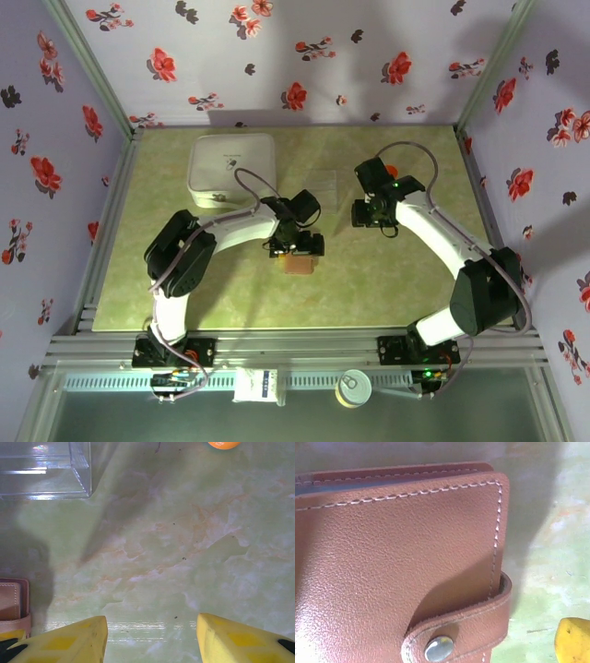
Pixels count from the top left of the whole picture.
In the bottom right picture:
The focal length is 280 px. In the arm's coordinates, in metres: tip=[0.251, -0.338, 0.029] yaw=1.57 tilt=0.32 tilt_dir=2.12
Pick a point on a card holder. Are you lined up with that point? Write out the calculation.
Card holder: at (382, 576)
Going straight down, the gripper lands at: (421, 613)
Gap right in the picture: about -0.014 m
Gap up in the picture: about 0.021 m
Picture right, in the arm's axes = (cos(yaw), sin(yaw)) = (cos(1.57), sin(1.57)) = (0.001, 1.000)
Picture up, in the arm's axes = (-sin(yaw), cos(yaw)) = (-1.000, 0.001)
Move = gap right * picture right + gap up * picture up = -0.014 * (0.001, 1.000) + 0.021 * (-1.000, 0.001) = (-0.021, -0.014) m
Goal = tip + move = (0.251, -0.338) + (-0.021, -0.014) = (0.230, -0.352) m
Length of the move = sqrt((-0.021)^2 + (-0.014)^2) = 0.025 m
Lined up (within 0.02 m)? 0.025 >= 0.02, so no
